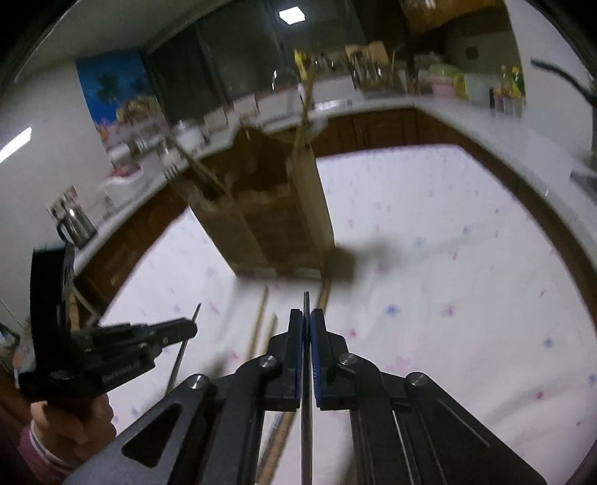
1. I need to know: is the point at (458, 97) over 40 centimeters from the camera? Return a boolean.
true
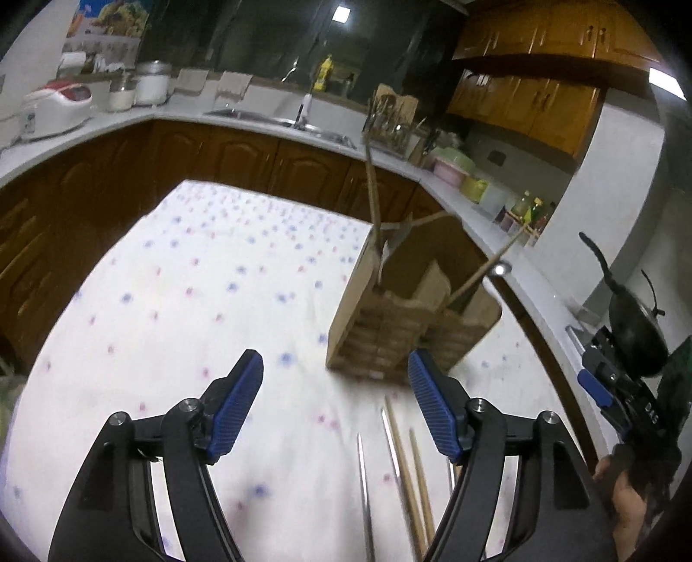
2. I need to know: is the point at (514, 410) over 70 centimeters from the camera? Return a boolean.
false
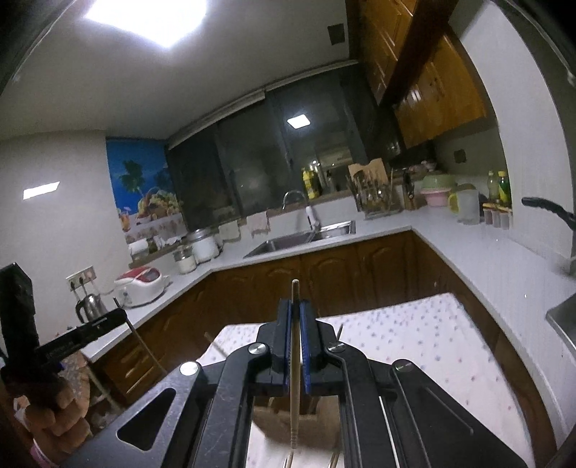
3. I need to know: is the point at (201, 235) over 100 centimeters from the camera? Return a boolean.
true
